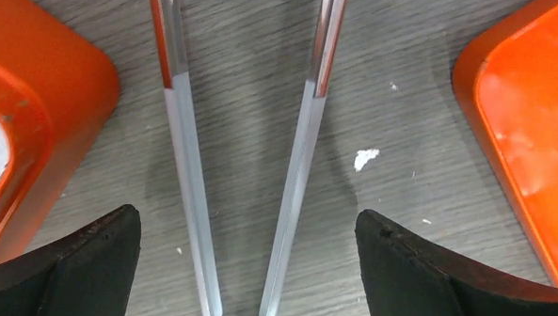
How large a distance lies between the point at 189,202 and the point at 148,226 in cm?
2.6

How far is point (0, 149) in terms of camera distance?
13.8cm

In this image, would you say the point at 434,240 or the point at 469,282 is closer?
the point at 469,282

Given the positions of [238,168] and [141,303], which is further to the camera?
[141,303]

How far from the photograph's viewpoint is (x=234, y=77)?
0.458 feet

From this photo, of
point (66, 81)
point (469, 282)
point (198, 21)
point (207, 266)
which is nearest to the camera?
point (469, 282)

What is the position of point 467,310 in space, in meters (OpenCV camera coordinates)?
(0.035, 0.028, 0.076)

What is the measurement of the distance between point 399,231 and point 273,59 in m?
0.07

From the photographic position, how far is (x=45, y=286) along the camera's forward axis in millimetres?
80

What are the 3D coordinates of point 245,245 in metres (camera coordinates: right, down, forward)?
(-0.014, 0.036, 0.165)

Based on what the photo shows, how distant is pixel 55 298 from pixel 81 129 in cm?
4.9

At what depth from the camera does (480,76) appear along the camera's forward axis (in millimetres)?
126

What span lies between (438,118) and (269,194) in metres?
0.07

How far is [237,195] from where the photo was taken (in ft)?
0.51

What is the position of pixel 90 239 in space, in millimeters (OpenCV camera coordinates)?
(-51, 22, 106)

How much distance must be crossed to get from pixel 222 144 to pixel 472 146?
0.09m

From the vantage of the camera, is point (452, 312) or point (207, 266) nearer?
point (452, 312)

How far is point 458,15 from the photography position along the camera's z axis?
0.13 metres

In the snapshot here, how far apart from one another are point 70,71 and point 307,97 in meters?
0.07

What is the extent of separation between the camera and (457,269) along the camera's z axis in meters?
0.09

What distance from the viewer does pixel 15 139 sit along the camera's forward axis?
3.30 inches

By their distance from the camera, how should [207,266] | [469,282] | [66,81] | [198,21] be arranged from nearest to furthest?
[469,282], [66,81], [198,21], [207,266]

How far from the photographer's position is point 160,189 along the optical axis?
15.5 cm
